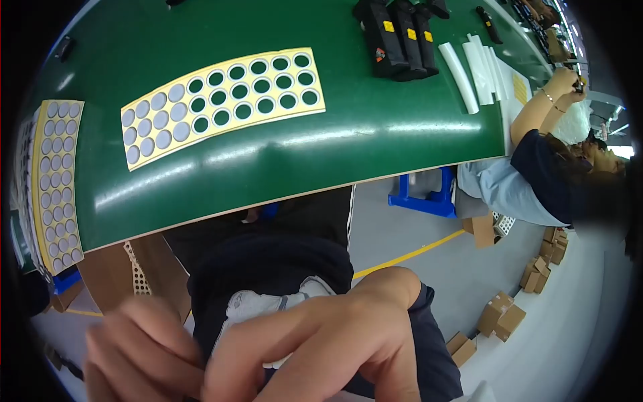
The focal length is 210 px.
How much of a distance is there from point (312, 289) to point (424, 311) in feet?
0.60

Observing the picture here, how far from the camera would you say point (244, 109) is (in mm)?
239

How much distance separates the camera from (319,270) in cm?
39.6

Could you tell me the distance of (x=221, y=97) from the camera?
0.740 ft

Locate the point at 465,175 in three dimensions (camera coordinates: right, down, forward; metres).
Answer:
(0.513, -0.119, 0.610)

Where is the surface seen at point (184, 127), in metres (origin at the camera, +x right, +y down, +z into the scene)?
(-0.190, -0.109, 0.216)

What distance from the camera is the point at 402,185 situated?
3.417ft

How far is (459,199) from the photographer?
2.352 feet

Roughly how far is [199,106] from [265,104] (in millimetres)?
94

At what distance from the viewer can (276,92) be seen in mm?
243

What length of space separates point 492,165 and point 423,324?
55.7 centimetres

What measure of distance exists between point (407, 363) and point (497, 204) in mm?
724

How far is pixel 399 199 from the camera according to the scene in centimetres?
109.3

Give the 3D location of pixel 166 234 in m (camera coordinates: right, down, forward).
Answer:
(-0.437, 0.073, 0.441)

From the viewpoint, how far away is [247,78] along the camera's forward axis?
0.23 meters

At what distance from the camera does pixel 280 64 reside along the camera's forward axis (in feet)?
0.77

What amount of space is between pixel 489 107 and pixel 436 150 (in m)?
0.28
